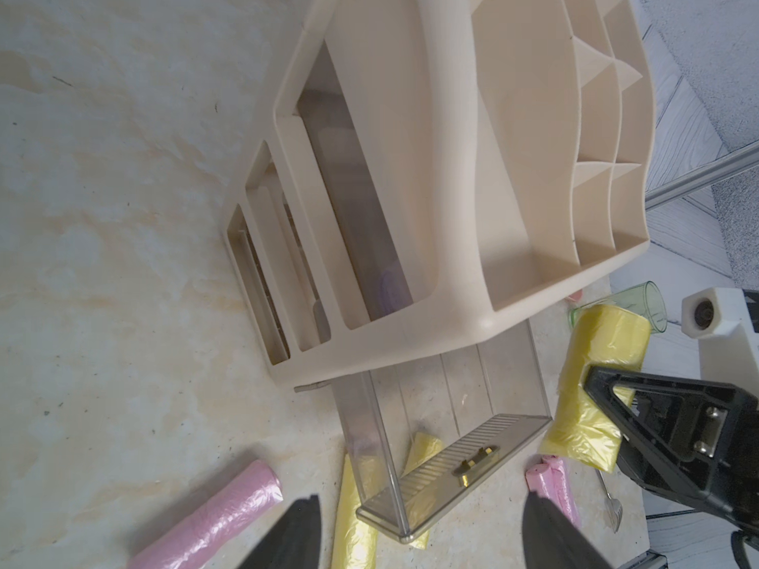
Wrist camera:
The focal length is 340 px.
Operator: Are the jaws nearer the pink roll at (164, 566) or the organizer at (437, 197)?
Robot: The organizer.
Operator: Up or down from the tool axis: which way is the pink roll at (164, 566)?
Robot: Down.
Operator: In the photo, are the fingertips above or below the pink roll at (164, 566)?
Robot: Above.
